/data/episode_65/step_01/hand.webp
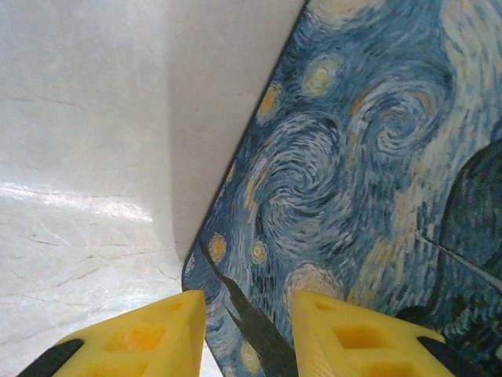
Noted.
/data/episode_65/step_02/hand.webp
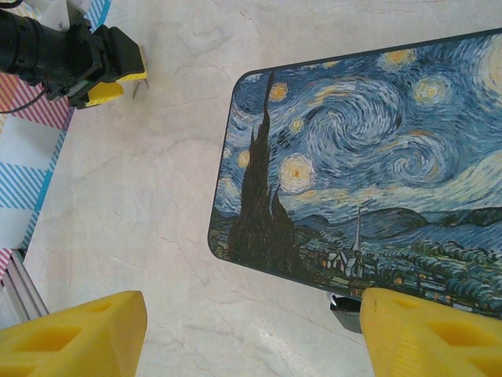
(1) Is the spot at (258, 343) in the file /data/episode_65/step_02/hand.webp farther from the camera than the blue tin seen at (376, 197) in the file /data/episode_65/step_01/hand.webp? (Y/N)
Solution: Y
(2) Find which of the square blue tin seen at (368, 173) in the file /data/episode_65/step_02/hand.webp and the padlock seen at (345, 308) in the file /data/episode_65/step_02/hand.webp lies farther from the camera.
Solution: the padlock
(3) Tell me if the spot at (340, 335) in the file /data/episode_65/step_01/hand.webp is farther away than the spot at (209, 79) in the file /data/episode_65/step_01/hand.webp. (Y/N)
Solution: N
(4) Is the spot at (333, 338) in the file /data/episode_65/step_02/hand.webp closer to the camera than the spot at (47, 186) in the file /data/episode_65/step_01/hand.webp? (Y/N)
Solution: N
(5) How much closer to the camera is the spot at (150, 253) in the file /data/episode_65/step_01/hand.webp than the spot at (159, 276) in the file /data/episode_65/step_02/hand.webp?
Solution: 19.7 cm
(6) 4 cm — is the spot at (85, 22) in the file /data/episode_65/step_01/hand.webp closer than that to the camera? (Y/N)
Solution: N
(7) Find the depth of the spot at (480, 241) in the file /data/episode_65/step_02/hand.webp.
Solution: 12.3 cm
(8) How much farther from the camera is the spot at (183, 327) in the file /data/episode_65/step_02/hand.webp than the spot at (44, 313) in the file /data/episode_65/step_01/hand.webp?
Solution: 17.5 cm
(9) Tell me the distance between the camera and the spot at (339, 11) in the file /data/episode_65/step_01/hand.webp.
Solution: 9.3 cm
